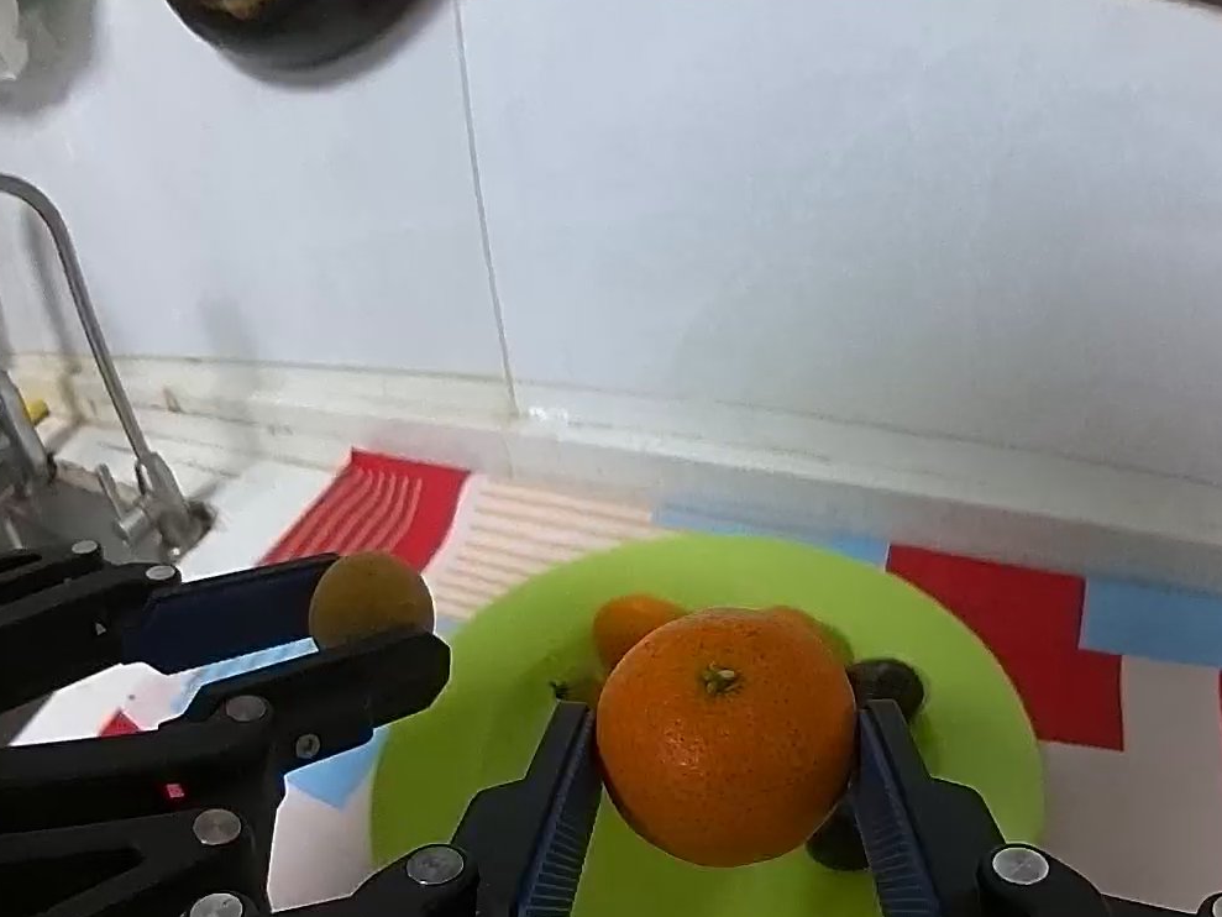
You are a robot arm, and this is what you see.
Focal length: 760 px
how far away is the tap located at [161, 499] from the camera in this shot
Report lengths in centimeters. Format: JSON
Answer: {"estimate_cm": 36}
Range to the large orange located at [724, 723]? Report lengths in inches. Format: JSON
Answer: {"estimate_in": 4}
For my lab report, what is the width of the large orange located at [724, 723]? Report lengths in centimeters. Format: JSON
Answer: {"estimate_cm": 4}
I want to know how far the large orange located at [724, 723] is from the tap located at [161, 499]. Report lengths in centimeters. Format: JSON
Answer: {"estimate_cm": 42}
